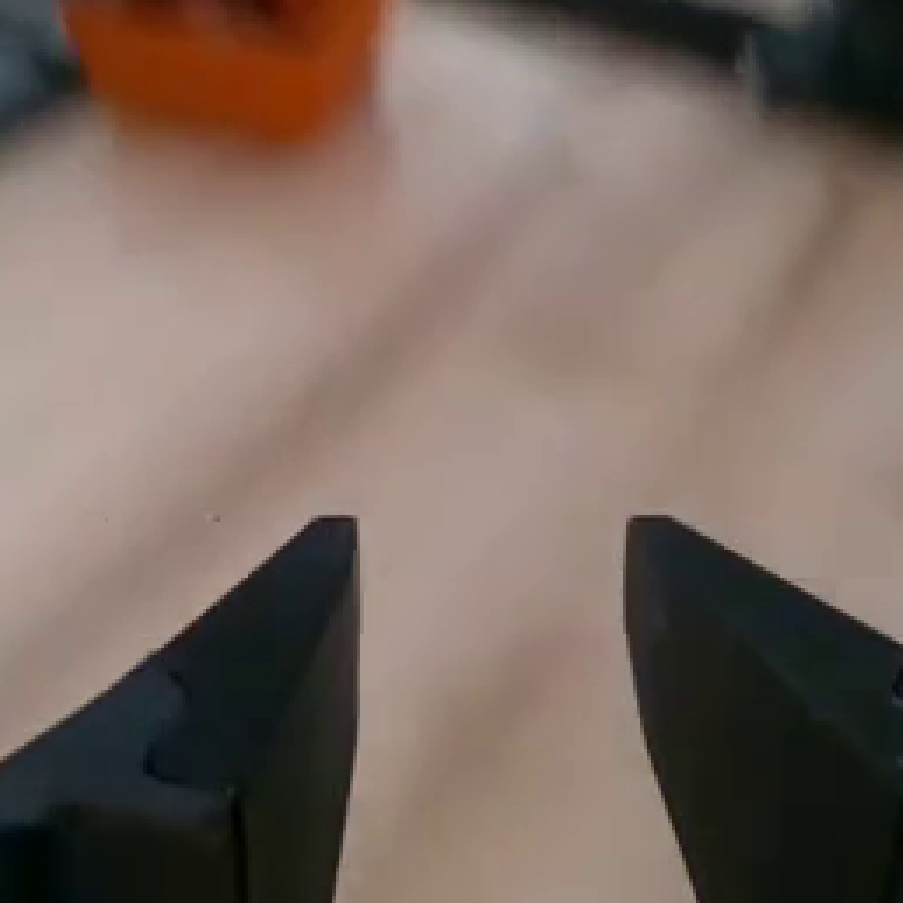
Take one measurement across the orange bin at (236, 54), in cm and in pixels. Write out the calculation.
Real span ≈ 16.3 cm
Edge pixels: (62, 7), (379, 42)
Span in pixels = √((379 − 62)² + (42 − 7)²) = 319 px
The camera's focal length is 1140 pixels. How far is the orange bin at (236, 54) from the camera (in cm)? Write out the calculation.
Depth = focal length × real span ÷ span in pixels = 1140 × 16.3 ÷ 319 = 58.3 cm
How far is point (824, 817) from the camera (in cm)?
6.7
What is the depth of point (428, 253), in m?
0.55
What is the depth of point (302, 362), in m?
0.49
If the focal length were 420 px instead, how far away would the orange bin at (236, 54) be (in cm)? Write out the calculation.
Depth = focal length × real span ÷ span in pixels = 420 × 16.3 ÷ 319 = 21.5 cm
